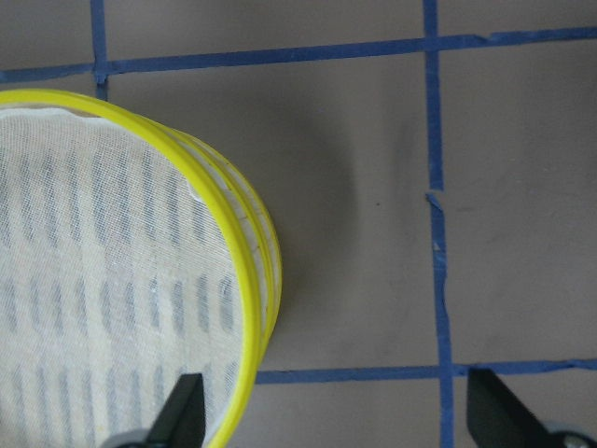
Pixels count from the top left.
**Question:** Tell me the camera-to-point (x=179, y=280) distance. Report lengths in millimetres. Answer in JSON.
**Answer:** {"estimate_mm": 238}

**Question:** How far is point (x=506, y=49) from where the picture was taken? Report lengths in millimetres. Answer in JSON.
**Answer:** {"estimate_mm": 304}

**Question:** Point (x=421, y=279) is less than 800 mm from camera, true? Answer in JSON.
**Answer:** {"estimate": true}

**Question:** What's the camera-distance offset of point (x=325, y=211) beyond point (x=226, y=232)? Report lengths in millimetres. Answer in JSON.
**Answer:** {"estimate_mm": 118}

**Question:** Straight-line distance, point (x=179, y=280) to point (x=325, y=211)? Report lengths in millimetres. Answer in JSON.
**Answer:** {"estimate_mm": 124}

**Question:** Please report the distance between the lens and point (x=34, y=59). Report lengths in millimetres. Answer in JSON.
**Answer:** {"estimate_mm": 321}

